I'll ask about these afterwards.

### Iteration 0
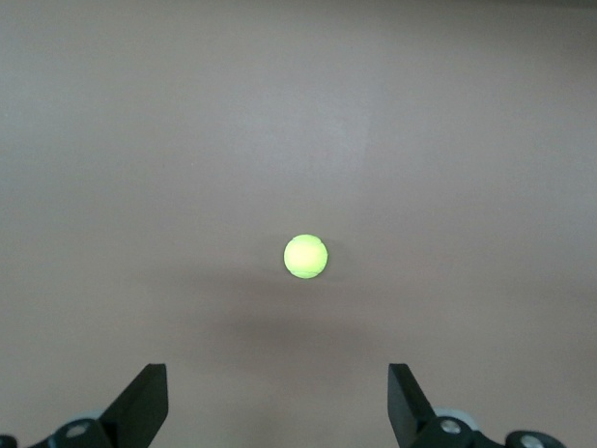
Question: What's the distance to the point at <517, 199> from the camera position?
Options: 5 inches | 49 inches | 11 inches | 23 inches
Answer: 23 inches


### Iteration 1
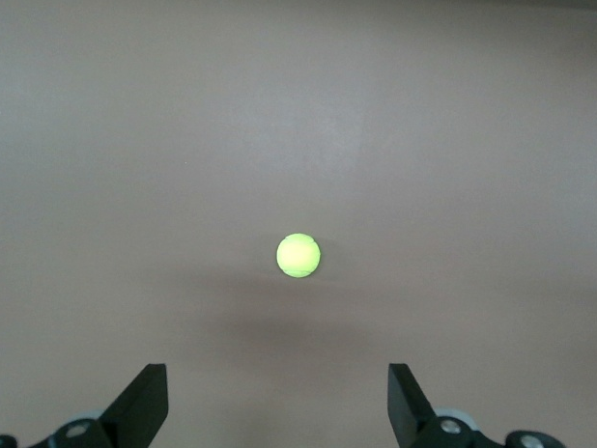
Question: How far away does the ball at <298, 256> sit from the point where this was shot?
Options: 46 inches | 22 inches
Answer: 22 inches

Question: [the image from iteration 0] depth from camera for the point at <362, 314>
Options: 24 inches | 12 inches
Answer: 24 inches


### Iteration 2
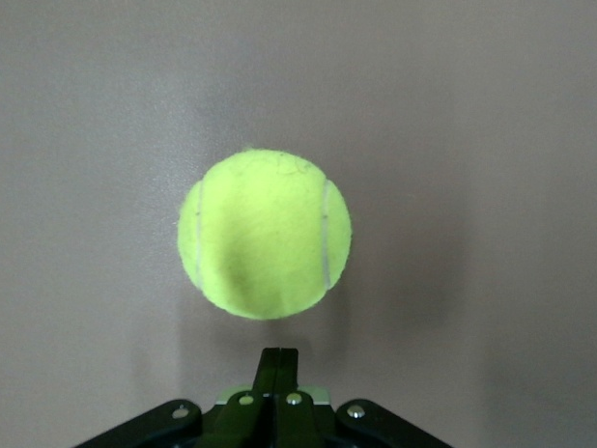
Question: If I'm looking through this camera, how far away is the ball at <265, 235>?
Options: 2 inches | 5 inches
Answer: 5 inches

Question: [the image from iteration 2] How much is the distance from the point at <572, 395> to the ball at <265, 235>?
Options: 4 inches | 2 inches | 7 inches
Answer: 7 inches

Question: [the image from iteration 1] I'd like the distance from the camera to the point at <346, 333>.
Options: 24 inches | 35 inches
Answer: 24 inches

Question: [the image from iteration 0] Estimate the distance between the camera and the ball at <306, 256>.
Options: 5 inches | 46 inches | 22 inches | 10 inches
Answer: 22 inches

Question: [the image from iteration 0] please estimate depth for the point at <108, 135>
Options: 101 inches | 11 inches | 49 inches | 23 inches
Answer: 23 inches

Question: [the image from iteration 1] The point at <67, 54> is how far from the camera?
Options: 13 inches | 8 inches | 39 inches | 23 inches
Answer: 23 inches

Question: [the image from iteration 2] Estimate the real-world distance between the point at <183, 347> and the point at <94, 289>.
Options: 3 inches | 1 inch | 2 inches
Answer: 2 inches

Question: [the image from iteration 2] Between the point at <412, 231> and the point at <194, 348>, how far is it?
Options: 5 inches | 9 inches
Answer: 5 inches

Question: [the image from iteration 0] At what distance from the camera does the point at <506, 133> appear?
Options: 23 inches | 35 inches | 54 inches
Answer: 23 inches

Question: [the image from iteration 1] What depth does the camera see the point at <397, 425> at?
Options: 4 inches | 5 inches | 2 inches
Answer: 5 inches

